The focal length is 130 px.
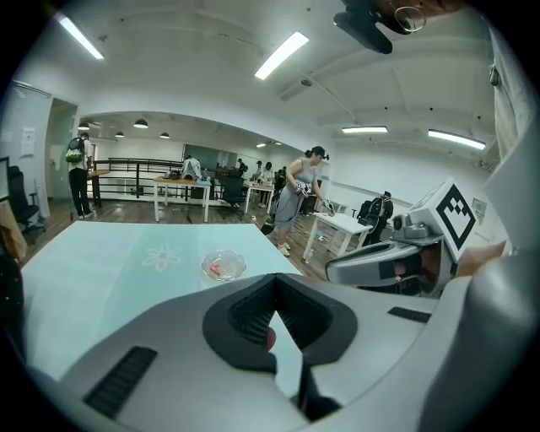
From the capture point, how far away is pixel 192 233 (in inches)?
23.37

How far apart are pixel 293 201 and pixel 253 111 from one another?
2723 millimetres

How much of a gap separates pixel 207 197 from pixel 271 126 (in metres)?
2.55

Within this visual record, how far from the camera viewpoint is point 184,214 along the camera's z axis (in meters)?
2.23

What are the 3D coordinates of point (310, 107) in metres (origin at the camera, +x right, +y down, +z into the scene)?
(1.098, -3.114, 2.965)

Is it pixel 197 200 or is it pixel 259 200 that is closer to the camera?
pixel 197 200

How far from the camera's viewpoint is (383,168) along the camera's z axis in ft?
9.97

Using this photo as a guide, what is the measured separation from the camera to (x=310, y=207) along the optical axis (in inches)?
181.20

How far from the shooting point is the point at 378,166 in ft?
10.36

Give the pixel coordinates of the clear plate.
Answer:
(234, 269)

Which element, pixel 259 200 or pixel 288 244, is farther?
pixel 259 200

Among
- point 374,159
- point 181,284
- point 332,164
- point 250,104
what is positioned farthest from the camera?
point 332,164

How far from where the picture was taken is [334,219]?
158.9cm

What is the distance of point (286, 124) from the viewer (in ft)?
10.57

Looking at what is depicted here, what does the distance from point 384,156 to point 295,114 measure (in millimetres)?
3001

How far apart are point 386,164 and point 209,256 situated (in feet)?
15.65

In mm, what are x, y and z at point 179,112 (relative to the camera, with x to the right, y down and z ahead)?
(-1993, -2213, 1940)

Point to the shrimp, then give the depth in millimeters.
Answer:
[217,269], 418 millimeters

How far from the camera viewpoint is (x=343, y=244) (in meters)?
1.38
